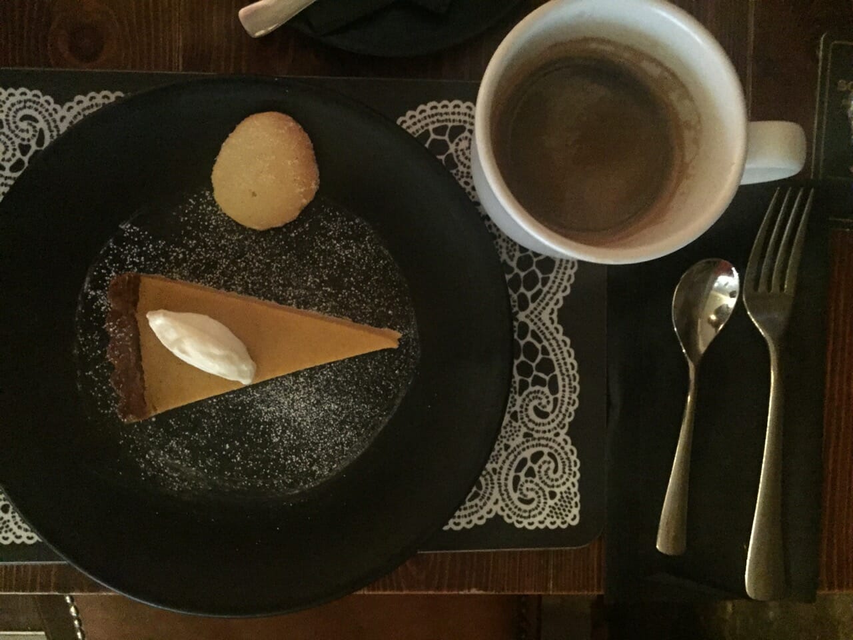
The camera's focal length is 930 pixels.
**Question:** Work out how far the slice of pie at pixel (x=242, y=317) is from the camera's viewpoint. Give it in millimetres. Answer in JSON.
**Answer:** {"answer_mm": 431}

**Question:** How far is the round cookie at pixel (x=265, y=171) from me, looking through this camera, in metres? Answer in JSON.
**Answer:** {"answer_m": 0.408}

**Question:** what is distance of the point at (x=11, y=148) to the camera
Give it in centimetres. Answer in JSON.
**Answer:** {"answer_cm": 41.2}

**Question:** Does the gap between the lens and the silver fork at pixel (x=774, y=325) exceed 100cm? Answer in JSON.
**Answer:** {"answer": false}

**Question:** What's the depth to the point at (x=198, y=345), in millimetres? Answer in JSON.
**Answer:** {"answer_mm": 418}

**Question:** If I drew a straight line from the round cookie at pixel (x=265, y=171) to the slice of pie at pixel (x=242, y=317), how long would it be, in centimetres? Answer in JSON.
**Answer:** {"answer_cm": 6.9}

